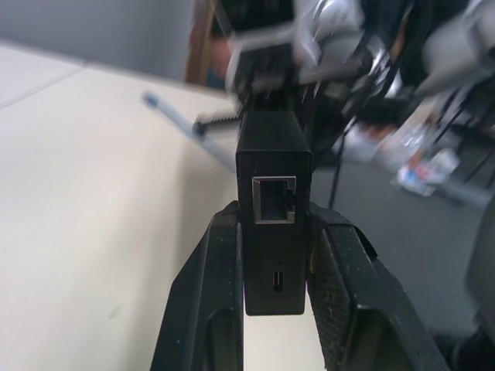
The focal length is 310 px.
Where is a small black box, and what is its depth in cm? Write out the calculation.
Pixel: (274, 154)
Endpoints: (239, 213), (306, 213)
Size in pixels = 306 - 239 = 67 px
Actual size: about 1.9 cm
Depth = focal length * actual size / size in pixels = 310 * 1.9 / 67 = 8.8 cm
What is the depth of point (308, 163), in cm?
8.2
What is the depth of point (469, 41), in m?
0.266
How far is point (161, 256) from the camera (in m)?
0.242
